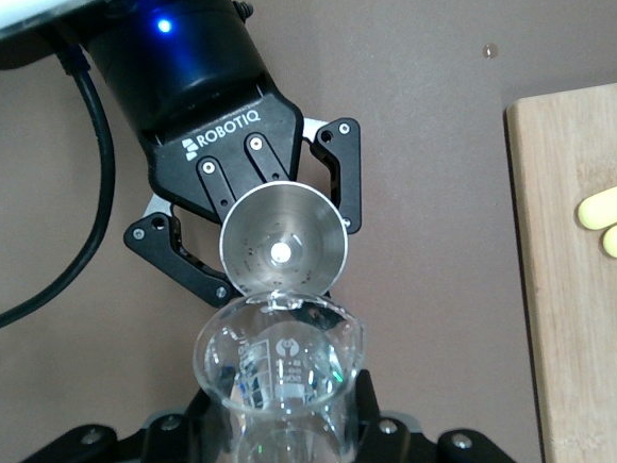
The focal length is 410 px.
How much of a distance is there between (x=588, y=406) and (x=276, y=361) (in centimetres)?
25.4

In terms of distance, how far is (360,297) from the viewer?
0.295 meters

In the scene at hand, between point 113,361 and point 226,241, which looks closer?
point 226,241

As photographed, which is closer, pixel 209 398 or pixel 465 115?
pixel 209 398

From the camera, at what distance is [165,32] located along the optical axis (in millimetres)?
146

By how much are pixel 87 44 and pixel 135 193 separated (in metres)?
0.166

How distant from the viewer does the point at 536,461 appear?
29.0cm

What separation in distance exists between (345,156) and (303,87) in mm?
133

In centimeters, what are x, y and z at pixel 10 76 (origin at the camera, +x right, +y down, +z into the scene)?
(-22.0, -11.5, 31.0)

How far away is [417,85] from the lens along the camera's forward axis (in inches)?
11.23

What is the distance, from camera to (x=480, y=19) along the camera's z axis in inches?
11.00

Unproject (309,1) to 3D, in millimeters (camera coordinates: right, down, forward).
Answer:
(1, -160, 289)

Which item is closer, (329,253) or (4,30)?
(4,30)

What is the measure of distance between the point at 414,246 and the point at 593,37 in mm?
184

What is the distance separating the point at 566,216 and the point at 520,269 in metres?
0.047

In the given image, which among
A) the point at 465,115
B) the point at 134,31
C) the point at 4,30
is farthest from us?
the point at 465,115

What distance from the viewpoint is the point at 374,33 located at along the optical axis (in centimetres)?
28.6

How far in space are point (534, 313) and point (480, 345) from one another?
4.3cm

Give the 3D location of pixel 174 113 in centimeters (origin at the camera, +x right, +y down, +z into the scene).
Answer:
(-5.1, -4.5, 15.9)

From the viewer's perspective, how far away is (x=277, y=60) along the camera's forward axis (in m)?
0.293

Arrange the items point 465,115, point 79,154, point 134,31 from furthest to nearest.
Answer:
point 79,154
point 465,115
point 134,31

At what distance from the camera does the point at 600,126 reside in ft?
0.851

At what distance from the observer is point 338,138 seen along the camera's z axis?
0.181 meters
